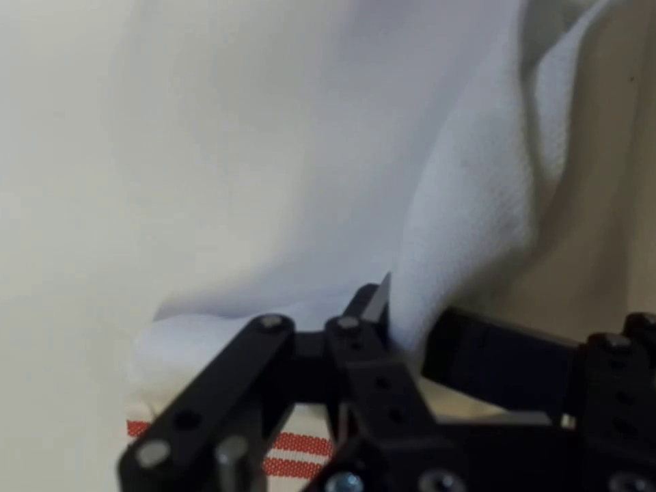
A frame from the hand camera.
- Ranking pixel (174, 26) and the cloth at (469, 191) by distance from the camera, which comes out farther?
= pixel (174, 26)
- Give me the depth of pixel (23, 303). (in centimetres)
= 21.8
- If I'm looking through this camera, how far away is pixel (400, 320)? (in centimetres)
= 13.8
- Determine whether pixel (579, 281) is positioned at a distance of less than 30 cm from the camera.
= Yes
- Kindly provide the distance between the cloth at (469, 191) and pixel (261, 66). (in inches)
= 3.5
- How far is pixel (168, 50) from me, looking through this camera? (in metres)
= 0.177
